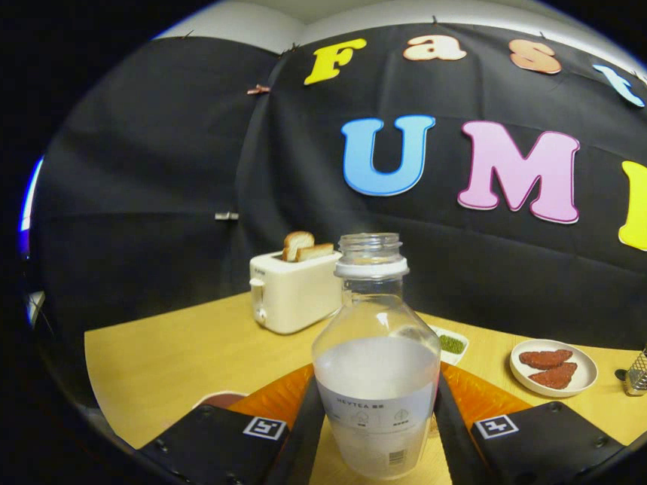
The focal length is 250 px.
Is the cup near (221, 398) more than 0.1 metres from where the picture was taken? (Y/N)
Y

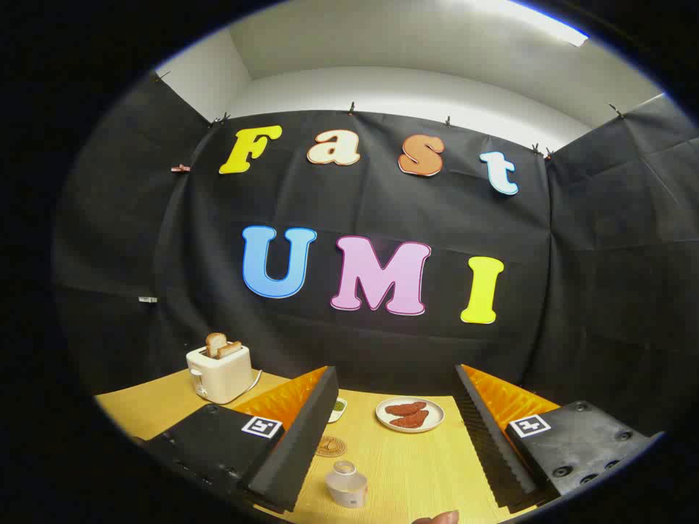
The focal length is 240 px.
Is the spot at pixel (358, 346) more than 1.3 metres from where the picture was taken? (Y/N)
N

